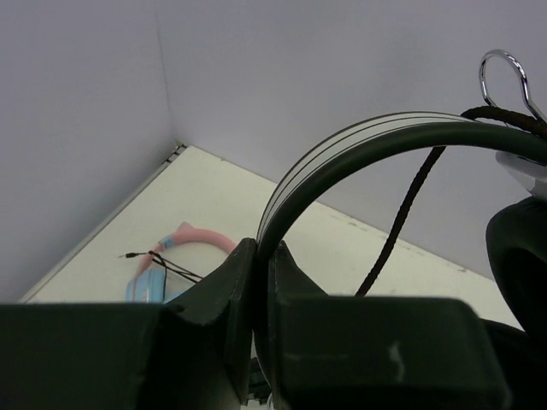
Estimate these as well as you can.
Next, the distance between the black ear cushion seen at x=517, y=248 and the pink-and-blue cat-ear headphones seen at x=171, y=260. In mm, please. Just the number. 531
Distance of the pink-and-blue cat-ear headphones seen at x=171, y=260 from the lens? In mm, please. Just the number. 588
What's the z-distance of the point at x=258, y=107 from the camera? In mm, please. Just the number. 623
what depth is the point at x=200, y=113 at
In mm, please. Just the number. 703
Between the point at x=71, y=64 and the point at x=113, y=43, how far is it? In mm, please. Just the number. 82
